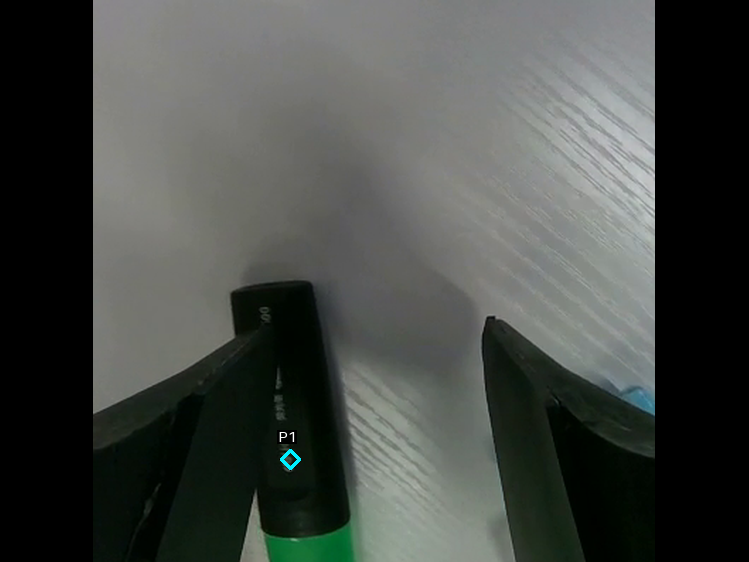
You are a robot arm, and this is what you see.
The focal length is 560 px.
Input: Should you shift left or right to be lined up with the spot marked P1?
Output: left
